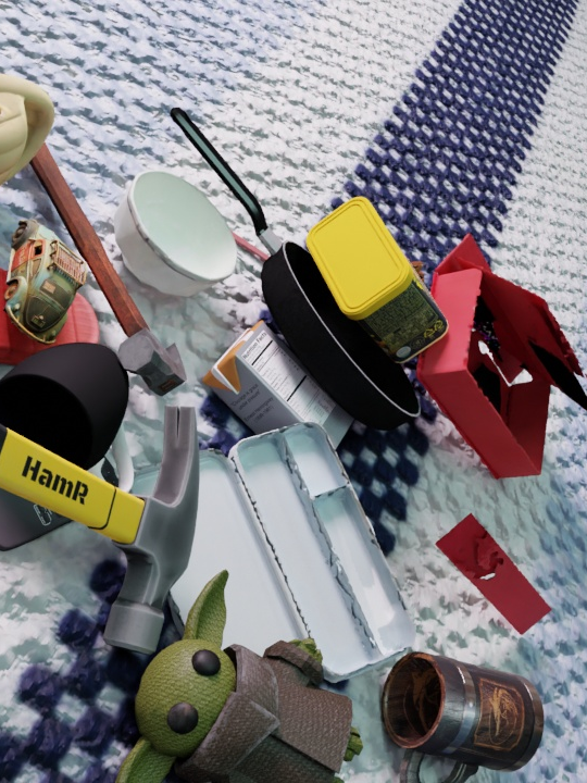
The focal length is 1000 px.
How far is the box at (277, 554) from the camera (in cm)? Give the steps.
Edge pixels: (325, 434), (325, 679)
Real span across the line of sight ≈ 19.0 cm
Apparent span = 679 − 434 = 245 px
Distance = focal length × real span / apparent span = 1000 × 19.0 / 245 = 77.6 cm
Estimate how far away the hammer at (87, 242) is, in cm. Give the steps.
Edge pixels: (29, 163), (173, 388)
Real span across the line of sight ≈ 21.9 cm
Apparent span = √((173 − 29)² + (388 − 163)²) = 267 px
Distance = focal length × real span / apparent span = 1000 × 21.9 / 267 = 82.0 cm
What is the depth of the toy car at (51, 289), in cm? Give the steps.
Edge pixels: (60, 238), (16, 326)
Real span across the line of sight ≈ 7.1 cm
Apparent span = √((60 − 16)² + (326 − 238)²) = 98 px
Distance = focal length × real span / apparent span = 1000 × 7.1 / 98 = 72.4 cm
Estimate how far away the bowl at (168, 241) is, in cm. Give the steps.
Edge pixels: (172, 174), (172, 295)
Real span across the line of sight ≈ 10.7 cm
Apparent span = 295 − 174 = 121 px
Distance = focal length × real span / apparent span = 1000 × 10.7 / 121 = 88.4 cm
